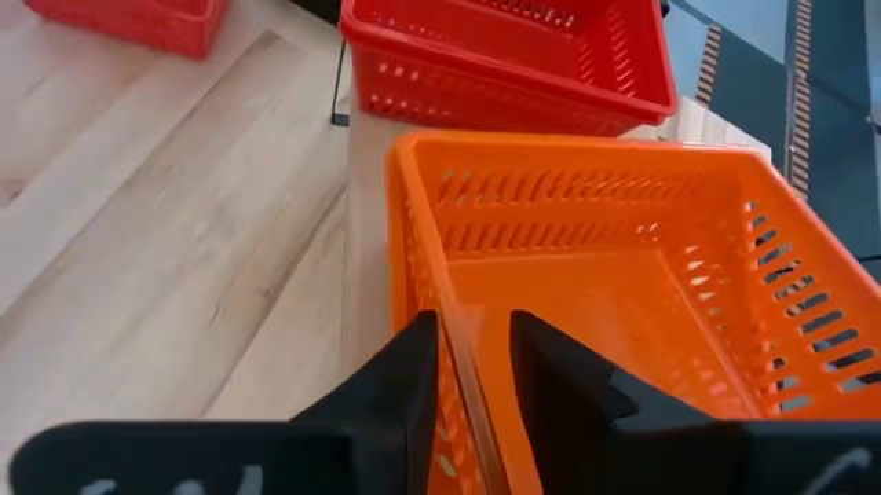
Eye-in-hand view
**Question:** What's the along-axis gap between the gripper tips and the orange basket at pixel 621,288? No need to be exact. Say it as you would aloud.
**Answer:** Four inches

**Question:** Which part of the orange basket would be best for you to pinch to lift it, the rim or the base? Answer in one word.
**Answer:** Rim

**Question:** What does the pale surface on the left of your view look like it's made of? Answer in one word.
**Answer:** Wood

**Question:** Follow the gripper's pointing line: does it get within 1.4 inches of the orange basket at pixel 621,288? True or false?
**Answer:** False

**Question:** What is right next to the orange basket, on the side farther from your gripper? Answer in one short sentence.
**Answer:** A red plastic basket with holes in its sides is next to it.

